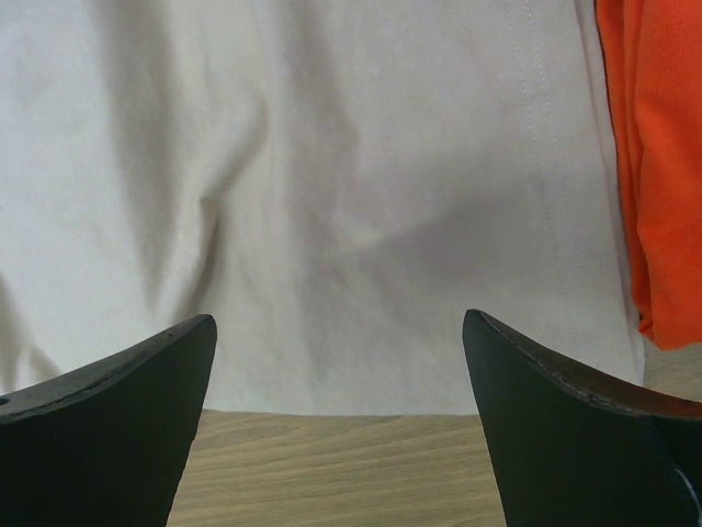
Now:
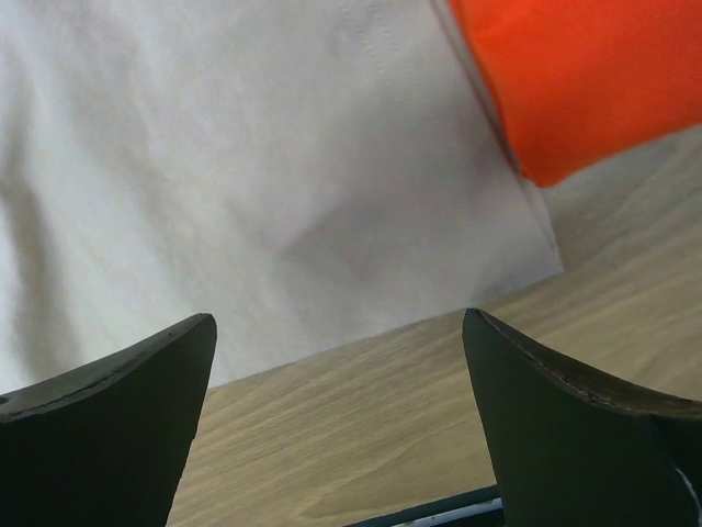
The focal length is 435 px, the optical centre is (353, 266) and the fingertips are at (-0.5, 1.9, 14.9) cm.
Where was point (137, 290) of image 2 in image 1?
[268, 314]
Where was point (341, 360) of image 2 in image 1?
[427, 431]
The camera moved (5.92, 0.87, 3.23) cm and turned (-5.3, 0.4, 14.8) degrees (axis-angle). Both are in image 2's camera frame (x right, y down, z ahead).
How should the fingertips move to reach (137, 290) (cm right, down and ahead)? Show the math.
Same point in image 1: (268, 314)
Lens distortion: small
Without the rotation = (268, 314) rotated by (5.3, -0.4, -14.8) degrees = (275, 294)
Shift in x = 275 - 137 = 138 px
Pixels from centre = 275 - 353 = -78 px
Depth = (focal length * move right - pixels from centre * move ahead) / shift = (435 * 5.92 - (-78) * 3.23) / 138 = (2575.2 - (-251.94)) / 138 = 2827.14 / 138 = 20.5 cm
Right of the camera = (x - centre x) * depth / focal length = (137 - 353) * 20.5 / 435 = -10.2 cm
Down from the camera = (y - centre y) * depth / focal length = (290 - 266) * 20.5 / 435 = 1.1 cm
Offset = (right, down, depth) - fingertips = (-10.2, 1.1, 20.5) - (-0.5, 1.9, 14.9) = (-9.7, -0.8, 5.6) cm
Between the fingers? no
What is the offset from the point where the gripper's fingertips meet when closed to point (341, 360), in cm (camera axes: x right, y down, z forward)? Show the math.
Same point in image 1: (427, 431)
Lens distortion: small
Without the rotation = (427, 431) rotated by (5.3, -0.4, -14.8) degrees = (455, 364)
Shift in x = 455 - 341 = 114 px
Pixels from centre = 455 - 353 = 102 px
Depth = (focal length * move right - pixels from centre * move ahead) / shift = (435 * 5.92 - 102 * 3.23) / 114 = (2575.2 - 329.46) / 114 = 2245.74 / 114 = 19.7 cm
Right of the camera = (x - centre x) * depth / focal length = (341 - 353) * 19.7 / 435 = -0.5 cm
Down from the camera = (y - centre y) * depth / focal length = (360 - 266) * 19.7 / 435 = 4.3 cm
Offset = (right, down, depth) - fingertips = (-0.5, 4.3, 19.7) - (-0.5, 1.9, 14.9) = (0.0, 2.4, 4.8) cm
Between the fingers? no
